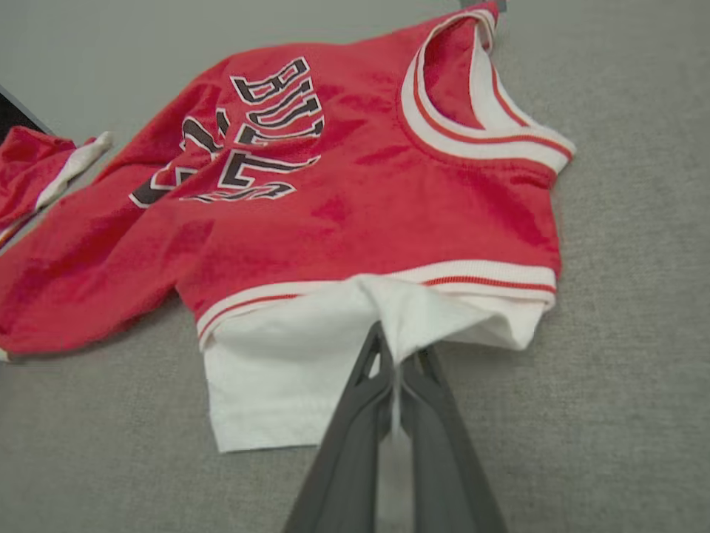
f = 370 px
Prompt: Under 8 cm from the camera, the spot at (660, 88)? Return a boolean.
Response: False

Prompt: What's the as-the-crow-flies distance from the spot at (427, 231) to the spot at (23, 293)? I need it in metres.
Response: It comes to 0.274 m.

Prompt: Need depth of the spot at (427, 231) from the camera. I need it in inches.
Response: 6.2 in.

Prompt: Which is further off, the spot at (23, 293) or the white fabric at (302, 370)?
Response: The spot at (23, 293) sits farther back.

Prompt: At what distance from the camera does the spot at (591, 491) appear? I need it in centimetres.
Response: Close to 9.6 cm.

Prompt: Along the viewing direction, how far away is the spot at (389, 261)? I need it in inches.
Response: Roughly 6.2 in from the viewpoint.

